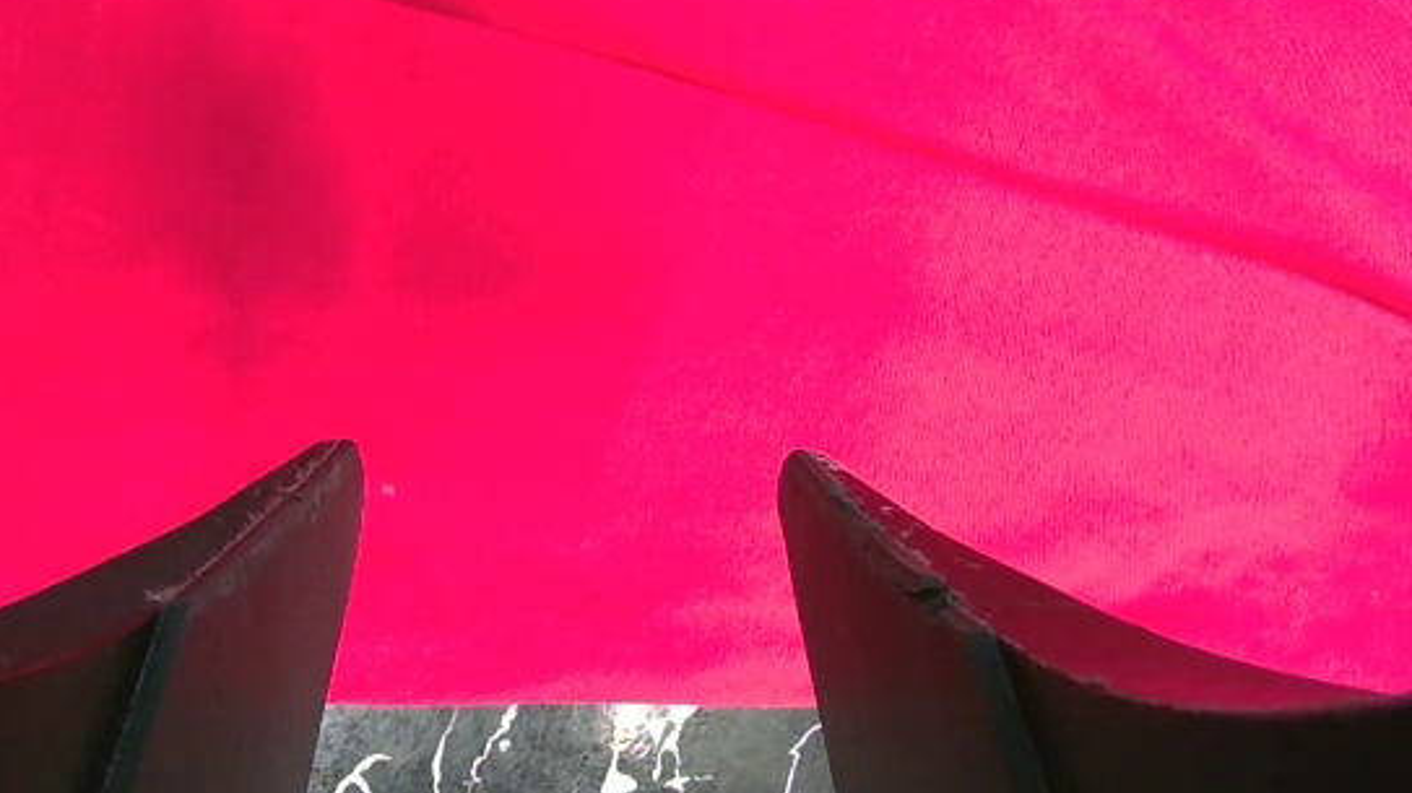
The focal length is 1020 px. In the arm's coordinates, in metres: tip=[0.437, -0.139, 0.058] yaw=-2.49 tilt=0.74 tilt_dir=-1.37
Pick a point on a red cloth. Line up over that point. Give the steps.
Red cloth: at (594, 113)
Where the gripper would land: (493, 407)
Gap right in the image ≈ 0.019 m
Gap up in the image ≈ 0.052 m
Image right, in the arm's axes = (cos(yaw), sin(yaw)) = (cos(-2.49), sin(-2.49)) = (-0.795, -0.606)
Image up, in the arm's axes = (-sin(yaw), cos(yaw)) = (0.606, -0.795)
Move = gap right * image right + gap up * image up = 0.019 * (-0.795, -0.606) + 0.052 * (0.606, -0.795) = (0.016, -0.053) m
Target = tip + move = (0.437, -0.139) + (0.016, -0.053) = (0.453, -0.192) m
Length of the move = sqrt(0.016^2 + (-0.053)^2) = 0.055 m
Lined up already (within 0.02 m)? 0.055 >= 0.02, so no
